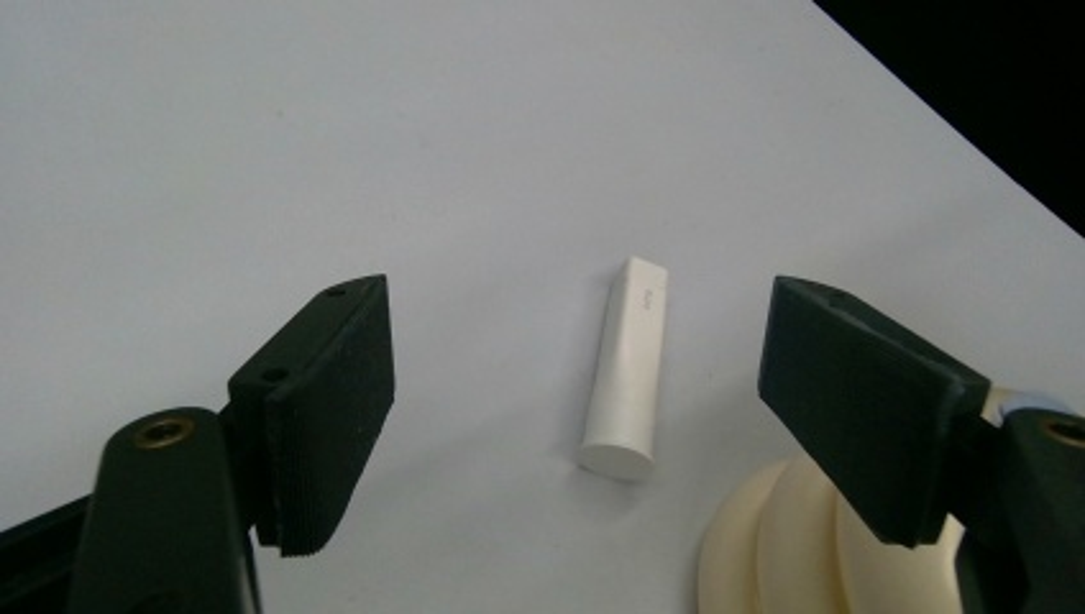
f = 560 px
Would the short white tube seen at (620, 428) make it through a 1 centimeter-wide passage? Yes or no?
no
